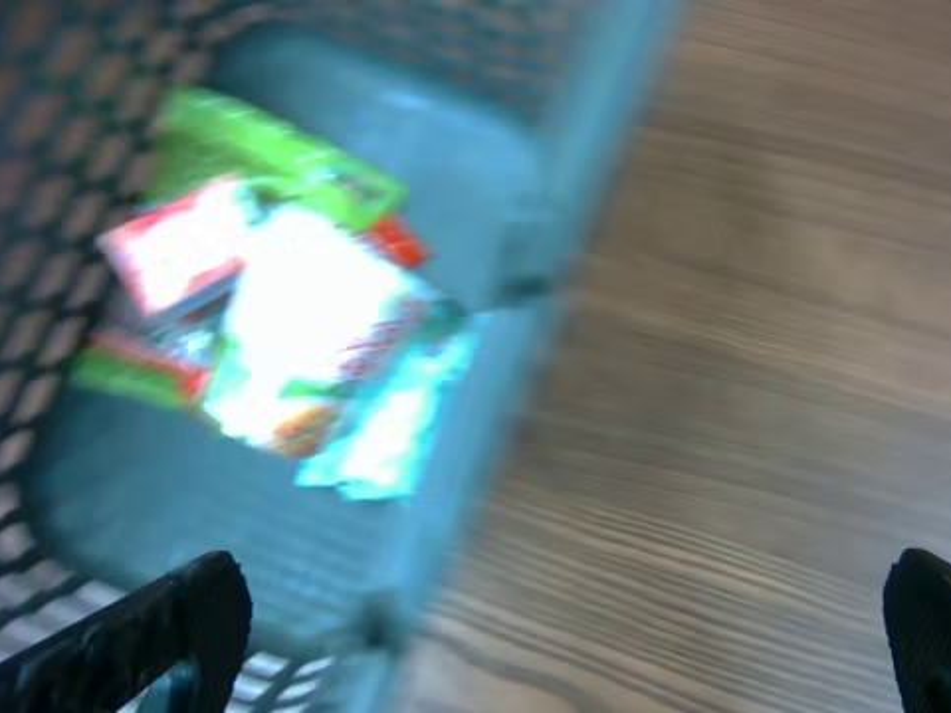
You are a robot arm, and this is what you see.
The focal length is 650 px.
alignment move for the basket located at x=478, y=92 in cm? Reply in plain English.
=> For a straight-on approach to the basket, shift the end effector 5.6 centimeters to the left and 4.6 centimeters up.
How far back from the lens is the basket in cm? Reply in plain English.
=> The camera is separated from the basket by 39.4 centimeters.
